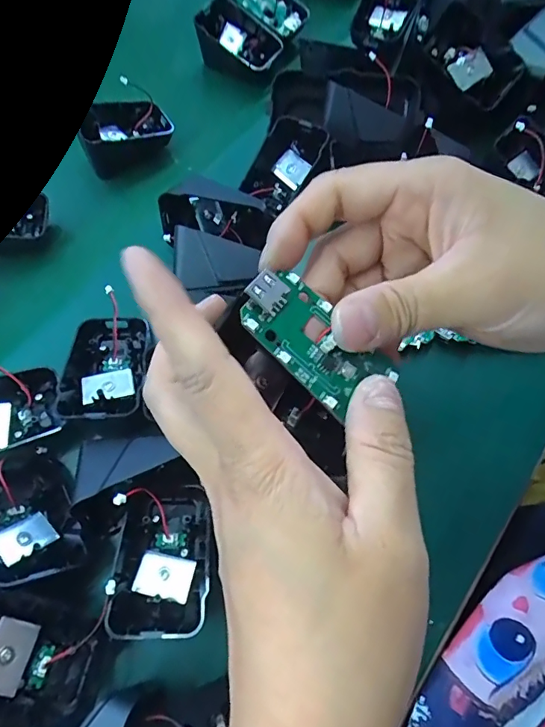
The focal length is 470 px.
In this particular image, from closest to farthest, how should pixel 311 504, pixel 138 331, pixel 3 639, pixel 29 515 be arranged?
pixel 311 504 < pixel 3 639 < pixel 29 515 < pixel 138 331

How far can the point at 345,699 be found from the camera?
114 mm

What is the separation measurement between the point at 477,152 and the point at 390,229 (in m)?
0.20

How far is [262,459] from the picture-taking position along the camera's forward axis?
0.424 ft

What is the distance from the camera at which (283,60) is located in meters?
0.40

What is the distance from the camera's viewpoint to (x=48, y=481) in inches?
10.48

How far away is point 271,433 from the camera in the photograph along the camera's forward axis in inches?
5.29

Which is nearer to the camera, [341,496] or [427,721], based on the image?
[341,496]

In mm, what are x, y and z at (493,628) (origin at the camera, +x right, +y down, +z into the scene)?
(111, 133, 239)

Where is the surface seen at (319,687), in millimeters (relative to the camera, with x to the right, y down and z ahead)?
(12, 79, 116)

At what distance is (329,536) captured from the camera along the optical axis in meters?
0.12

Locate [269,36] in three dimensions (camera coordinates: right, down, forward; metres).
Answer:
(-0.002, -0.276, 0.387)

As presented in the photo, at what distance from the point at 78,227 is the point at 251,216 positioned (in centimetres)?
14.3

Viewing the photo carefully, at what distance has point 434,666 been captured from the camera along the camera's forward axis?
0.24 m

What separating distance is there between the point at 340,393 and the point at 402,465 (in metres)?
0.03

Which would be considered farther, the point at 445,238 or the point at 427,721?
the point at 427,721

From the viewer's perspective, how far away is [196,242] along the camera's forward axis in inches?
10.86

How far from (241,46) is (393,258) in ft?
1.05

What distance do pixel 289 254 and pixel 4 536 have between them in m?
0.20

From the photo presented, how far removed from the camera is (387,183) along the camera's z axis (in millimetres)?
163

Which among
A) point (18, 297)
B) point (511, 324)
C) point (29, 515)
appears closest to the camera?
point (511, 324)

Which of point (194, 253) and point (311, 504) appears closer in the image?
point (311, 504)

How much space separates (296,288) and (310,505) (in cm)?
7.7
